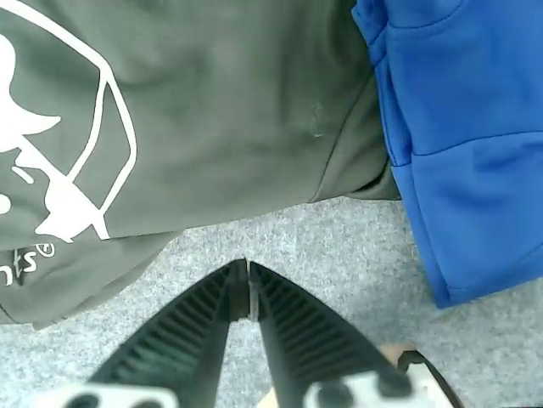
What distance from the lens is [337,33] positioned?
0.558ft

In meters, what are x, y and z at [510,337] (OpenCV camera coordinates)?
(0.151, 0.082, 0.240)

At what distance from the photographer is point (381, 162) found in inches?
7.68

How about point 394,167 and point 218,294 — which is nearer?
point 218,294

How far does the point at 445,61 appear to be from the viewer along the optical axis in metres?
0.168

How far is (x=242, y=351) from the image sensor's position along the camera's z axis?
0.251m

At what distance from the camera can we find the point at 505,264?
20.6 centimetres

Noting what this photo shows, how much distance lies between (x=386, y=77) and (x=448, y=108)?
3.2cm

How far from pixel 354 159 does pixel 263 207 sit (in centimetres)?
5.1

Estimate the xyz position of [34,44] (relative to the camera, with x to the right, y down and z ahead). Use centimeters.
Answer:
(-9.4, -6.4, 15.3)

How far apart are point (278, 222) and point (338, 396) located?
150 mm

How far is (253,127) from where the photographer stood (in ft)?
0.578

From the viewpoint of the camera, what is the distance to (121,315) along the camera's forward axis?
24.8 cm

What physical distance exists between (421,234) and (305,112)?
88mm

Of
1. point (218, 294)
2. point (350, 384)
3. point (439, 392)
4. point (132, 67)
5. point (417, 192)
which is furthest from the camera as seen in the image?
point (439, 392)

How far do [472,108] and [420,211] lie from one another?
0.054m

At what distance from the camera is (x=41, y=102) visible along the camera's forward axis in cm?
15.7

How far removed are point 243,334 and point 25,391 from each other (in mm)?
168

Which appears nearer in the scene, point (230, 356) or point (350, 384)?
point (350, 384)

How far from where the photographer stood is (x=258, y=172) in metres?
0.183

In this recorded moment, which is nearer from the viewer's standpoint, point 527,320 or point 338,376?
point 338,376

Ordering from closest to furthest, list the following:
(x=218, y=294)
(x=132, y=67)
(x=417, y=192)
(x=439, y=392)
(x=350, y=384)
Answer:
(x=350, y=384)
(x=218, y=294)
(x=132, y=67)
(x=417, y=192)
(x=439, y=392)

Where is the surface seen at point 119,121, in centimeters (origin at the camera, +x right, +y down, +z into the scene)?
(-6.4, -3.6, 16.4)
